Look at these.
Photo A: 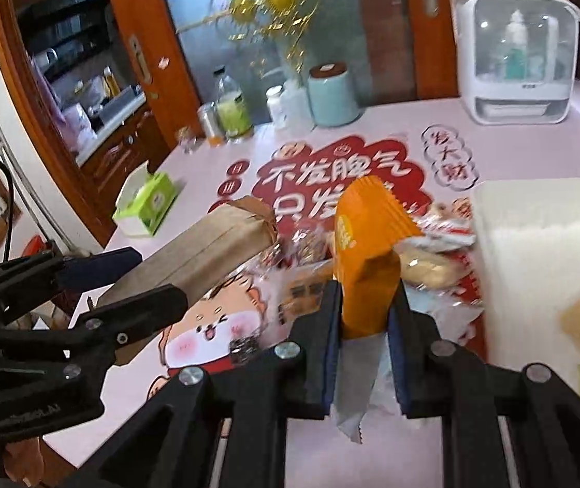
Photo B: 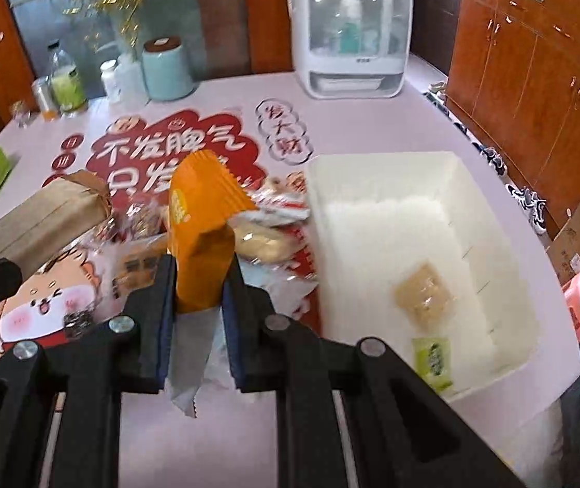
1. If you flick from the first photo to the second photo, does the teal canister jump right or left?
Left
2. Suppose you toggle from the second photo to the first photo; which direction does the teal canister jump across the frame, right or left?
Right
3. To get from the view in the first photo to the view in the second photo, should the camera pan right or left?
Right
